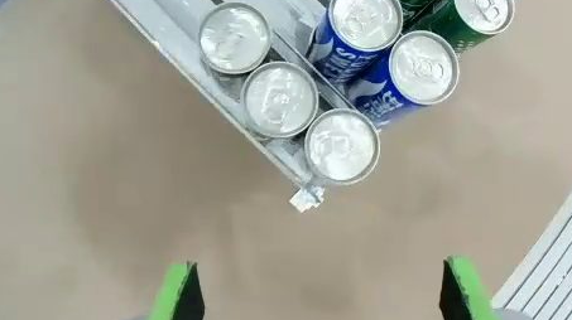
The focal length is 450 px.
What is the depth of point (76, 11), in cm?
40.3
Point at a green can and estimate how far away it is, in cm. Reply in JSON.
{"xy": [474, 10], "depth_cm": 31.3}
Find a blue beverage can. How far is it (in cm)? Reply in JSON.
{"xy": [361, 23], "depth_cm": 29.9}
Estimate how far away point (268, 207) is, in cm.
41.9
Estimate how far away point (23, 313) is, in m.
0.367
